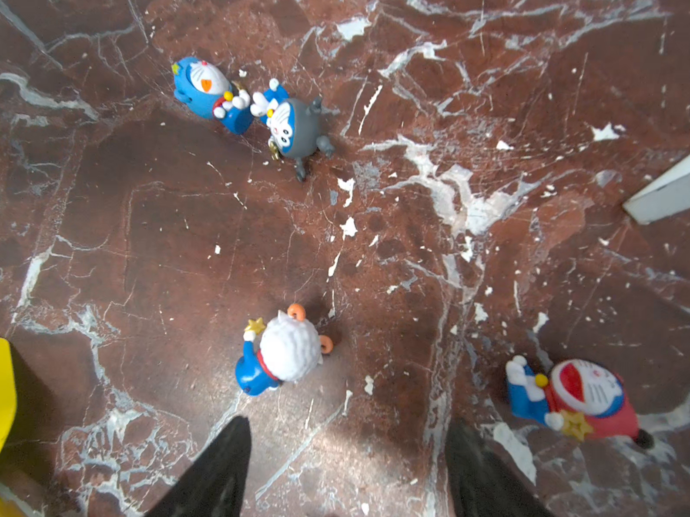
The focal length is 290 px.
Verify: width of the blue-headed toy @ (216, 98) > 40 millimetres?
No
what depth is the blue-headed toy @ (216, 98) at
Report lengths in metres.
Roughly 0.177 metres
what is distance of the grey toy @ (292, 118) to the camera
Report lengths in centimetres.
Roughly 15.6 centimetres
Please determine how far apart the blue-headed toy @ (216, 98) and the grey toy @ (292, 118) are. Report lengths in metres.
Roughly 0.057 metres
